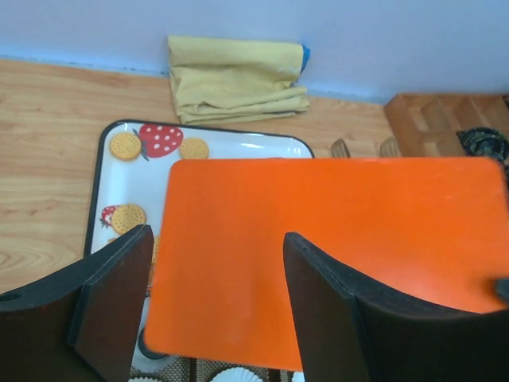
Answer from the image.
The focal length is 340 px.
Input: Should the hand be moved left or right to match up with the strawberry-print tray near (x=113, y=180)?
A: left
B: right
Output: A
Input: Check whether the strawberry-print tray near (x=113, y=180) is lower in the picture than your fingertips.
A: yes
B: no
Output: B
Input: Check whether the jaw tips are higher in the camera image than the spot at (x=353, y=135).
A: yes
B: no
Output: B
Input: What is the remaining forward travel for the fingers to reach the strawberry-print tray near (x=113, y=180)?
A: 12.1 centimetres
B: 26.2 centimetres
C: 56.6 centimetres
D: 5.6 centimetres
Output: B
